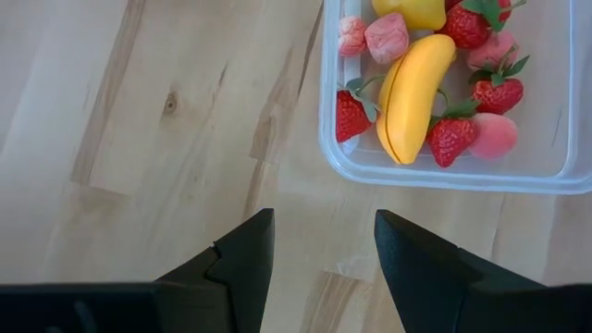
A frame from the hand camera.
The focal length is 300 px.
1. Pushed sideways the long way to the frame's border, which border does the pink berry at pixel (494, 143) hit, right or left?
left
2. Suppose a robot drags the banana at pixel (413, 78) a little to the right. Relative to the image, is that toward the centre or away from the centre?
away from the centre
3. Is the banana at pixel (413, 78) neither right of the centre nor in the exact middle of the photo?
no
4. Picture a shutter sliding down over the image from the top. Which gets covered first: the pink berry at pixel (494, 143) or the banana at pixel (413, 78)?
the banana
